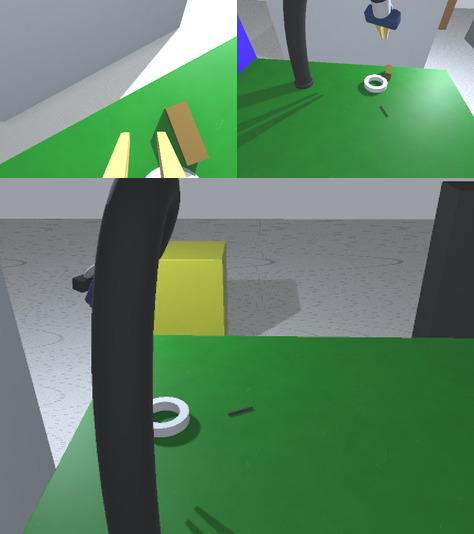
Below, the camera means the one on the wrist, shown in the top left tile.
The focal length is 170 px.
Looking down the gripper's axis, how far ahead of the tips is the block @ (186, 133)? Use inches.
4 inches
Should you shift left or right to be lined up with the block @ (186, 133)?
right
